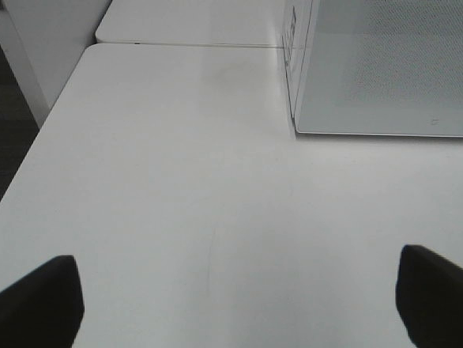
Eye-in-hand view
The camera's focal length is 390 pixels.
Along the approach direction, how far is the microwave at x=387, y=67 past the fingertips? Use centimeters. 35.8 centimeters.
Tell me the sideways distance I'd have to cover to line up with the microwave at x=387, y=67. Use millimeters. Right: 179 millimeters.
